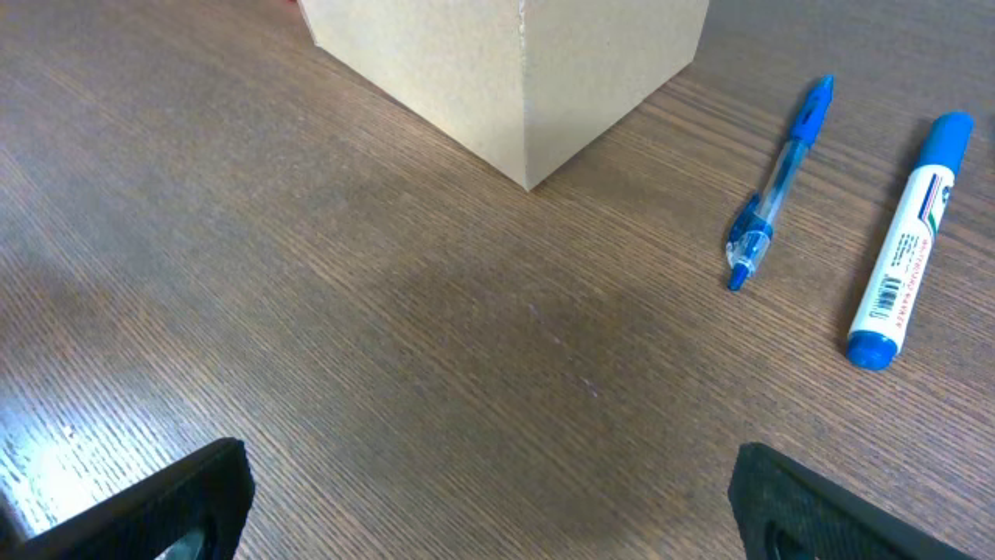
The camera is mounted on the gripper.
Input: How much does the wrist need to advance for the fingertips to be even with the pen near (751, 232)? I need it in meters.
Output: roughly 0.131 meters
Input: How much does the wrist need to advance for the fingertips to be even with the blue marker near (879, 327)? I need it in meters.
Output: roughly 0.084 meters
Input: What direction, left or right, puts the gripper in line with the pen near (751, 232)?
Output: right
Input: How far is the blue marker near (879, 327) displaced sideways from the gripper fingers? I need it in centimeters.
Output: right by 13.7 centimeters
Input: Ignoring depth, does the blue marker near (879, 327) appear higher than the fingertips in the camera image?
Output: yes
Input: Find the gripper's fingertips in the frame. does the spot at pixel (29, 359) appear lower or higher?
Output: higher
